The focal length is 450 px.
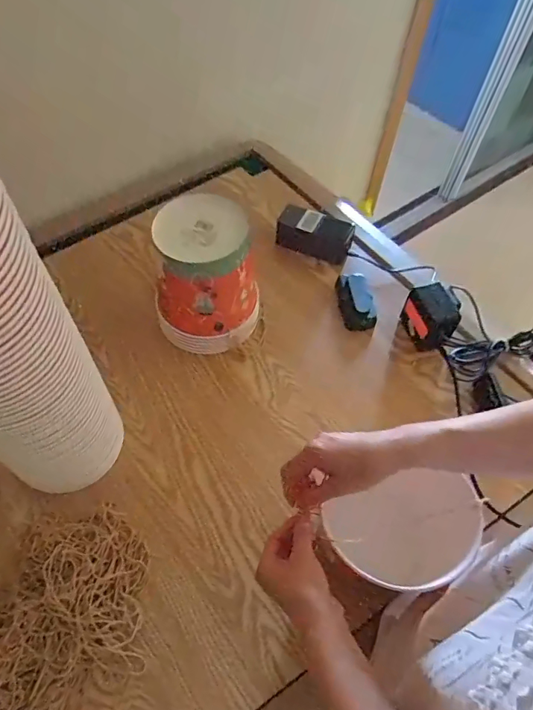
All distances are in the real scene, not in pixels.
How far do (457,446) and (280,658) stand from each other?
1.048 feet

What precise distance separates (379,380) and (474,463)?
0.31 metres

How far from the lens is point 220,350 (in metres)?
0.75

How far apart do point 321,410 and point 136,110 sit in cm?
87.9

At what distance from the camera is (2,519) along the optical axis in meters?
0.55

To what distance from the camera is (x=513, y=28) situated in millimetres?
2314

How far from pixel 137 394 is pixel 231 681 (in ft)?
1.35

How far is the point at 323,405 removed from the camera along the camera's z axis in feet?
2.31

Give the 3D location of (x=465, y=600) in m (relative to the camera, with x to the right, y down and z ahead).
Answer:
(0.164, 0.204, 0.360)

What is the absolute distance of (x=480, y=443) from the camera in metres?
0.42

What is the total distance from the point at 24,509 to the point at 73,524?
0.08 metres

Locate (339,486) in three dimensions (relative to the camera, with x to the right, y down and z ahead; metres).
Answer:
(0.073, 0.134, 0.448)

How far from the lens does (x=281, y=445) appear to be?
0.65m

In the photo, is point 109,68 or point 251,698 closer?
point 251,698

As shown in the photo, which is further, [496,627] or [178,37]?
[178,37]

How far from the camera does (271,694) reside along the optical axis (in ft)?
1.51

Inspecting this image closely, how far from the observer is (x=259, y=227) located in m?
0.93

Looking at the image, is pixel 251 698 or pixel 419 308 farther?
pixel 419 308

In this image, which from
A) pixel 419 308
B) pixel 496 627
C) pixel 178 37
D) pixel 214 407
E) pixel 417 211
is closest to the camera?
pixel 496 627

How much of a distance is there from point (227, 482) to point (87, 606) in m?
0.24

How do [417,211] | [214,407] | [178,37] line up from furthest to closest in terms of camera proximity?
[417,211] → [178,37] → [214,407]

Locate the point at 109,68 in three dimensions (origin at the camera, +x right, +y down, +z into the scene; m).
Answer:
(-0.339, -0.593, 1.065)

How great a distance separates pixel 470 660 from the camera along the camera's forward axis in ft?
0.92
